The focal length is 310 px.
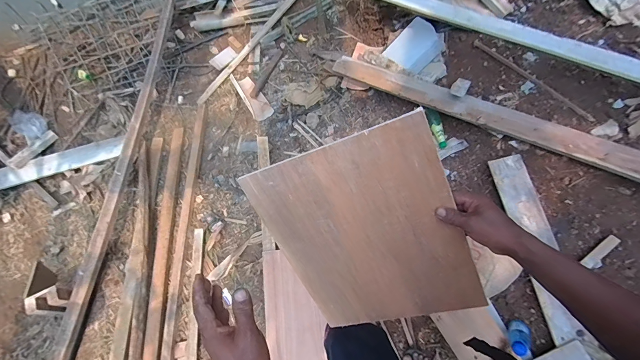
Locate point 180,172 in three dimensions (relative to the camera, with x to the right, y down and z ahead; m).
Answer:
(-0.731, -0.041, 1.632)

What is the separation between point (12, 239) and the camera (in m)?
1.588

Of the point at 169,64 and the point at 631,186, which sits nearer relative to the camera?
the point at 631,186

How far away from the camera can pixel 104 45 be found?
1.829 metres

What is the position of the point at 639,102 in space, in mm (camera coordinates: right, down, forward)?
(1115, -272, 1091)

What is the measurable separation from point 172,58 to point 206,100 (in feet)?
1.228

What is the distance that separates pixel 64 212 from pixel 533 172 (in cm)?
219.0

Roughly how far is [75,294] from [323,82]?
4.967 ft

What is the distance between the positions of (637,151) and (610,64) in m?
0.297

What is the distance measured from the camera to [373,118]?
158.5 cm

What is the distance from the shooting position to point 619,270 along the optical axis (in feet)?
3.385

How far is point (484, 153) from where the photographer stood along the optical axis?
128.8 centimetres

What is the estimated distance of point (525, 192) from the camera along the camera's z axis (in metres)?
1.166

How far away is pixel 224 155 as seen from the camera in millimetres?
1668

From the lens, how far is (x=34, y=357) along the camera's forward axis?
1.333 m

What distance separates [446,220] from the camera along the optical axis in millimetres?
503

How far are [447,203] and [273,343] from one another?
1009 mm

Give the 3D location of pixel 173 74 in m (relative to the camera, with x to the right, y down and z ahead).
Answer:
(-0.872, -0.627, 1.861)

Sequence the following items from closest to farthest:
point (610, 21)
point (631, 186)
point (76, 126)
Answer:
point (631, 186) → point (610, 21) → point (76, 126)

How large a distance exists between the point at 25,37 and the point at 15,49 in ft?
0.519

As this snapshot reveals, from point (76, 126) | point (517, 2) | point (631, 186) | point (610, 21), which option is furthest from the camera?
point (76, 126)

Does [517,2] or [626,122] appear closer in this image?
[626,122]

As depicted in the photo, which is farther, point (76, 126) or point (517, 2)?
point (76, 126)
